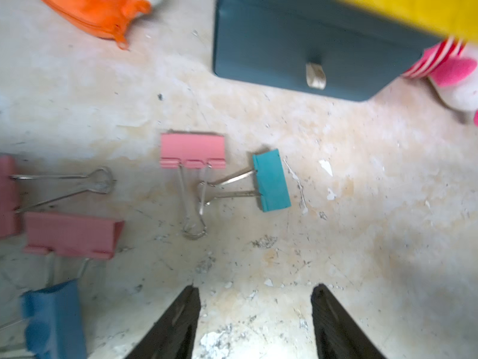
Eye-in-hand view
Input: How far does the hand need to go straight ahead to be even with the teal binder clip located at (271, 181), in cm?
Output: 9.8
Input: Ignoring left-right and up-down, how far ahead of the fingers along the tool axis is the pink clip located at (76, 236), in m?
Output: 0.041
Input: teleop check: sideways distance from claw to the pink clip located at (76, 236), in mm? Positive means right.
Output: -122
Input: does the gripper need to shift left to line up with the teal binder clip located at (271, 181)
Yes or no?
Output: no
